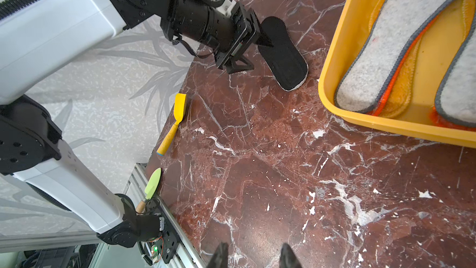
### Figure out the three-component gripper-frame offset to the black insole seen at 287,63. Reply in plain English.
The move is 7.4 centimetres right, 6.3 centimetres up and 36.2 centimetres forward.

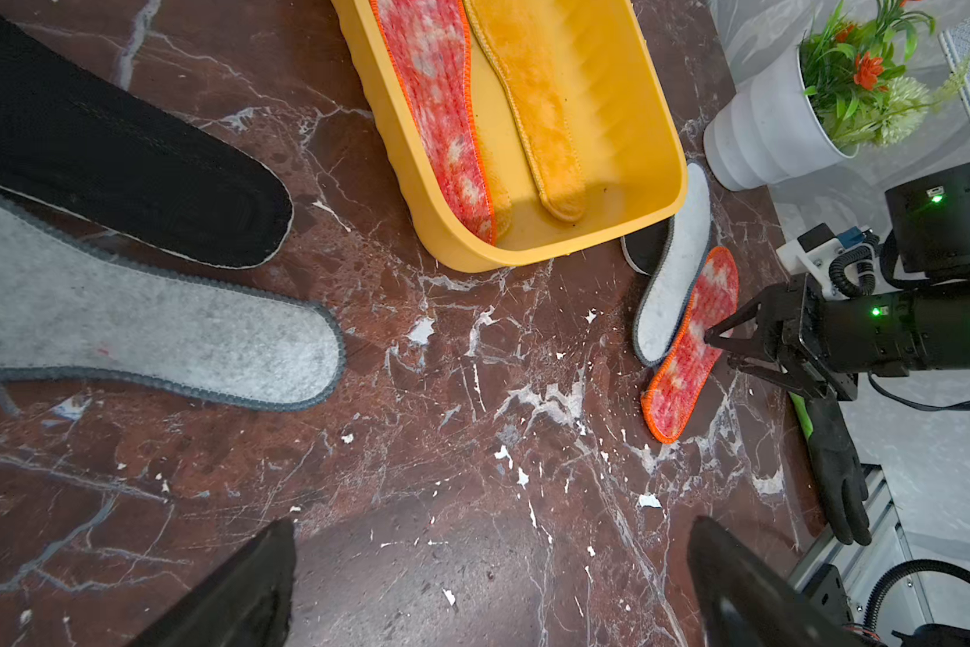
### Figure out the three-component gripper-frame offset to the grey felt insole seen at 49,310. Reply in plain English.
The move is 20.2 centimetres left, 1.1 centimetres up and 9.7 centimetres forward.

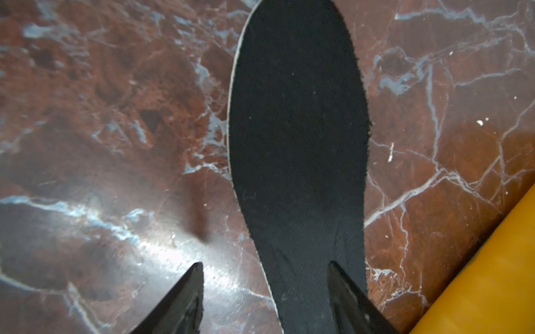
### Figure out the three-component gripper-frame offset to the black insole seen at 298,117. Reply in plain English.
The move is 1.6 centimetres right, 6.5 centimetres up and 3.5 centimetres forward.

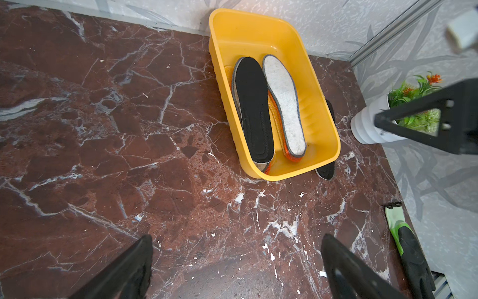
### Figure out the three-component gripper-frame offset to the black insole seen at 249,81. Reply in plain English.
The move is 2.6 centimetres right, 4.4 centimetres up and 33.4 centimetres forward.

